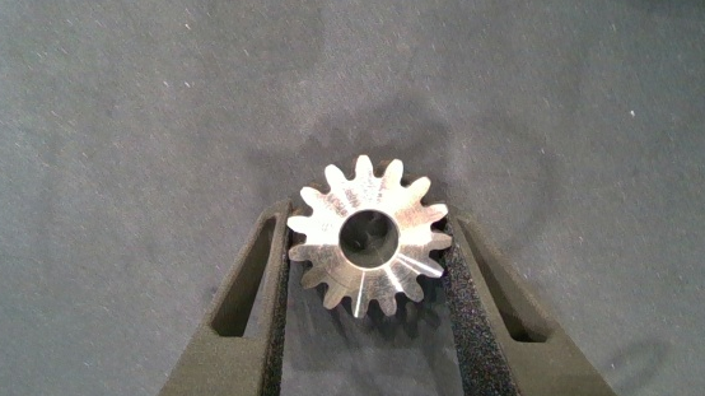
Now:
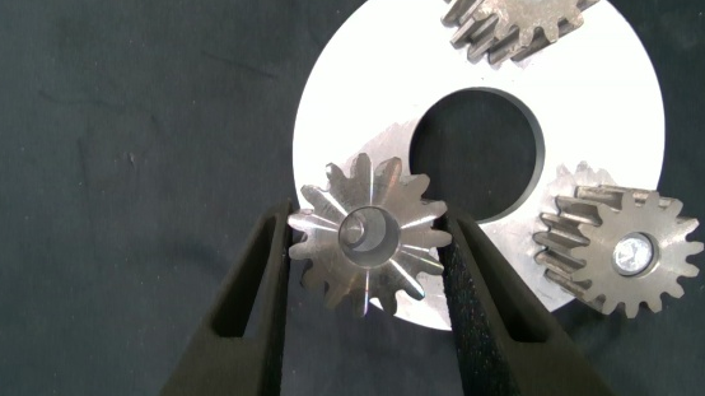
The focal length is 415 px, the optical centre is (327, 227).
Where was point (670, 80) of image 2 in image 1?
out of view
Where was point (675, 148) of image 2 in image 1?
out of view
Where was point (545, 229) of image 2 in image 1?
out of view
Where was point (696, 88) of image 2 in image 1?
out of view
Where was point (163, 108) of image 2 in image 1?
out of view
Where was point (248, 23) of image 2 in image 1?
out of view
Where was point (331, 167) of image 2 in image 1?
moved
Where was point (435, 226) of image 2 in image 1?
on the gripper
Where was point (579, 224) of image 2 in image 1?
out of view
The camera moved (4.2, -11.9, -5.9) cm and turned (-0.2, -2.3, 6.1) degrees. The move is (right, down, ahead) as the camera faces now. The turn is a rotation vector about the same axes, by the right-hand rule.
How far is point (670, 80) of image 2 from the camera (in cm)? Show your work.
Same point in image 1: out of view, so can't triangulate
Depth by eye ~ 16.1 cm
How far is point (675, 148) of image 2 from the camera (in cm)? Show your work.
Same point in image 1: out of view, so can't triangulate
Depth by eye ~ 16.5 cm
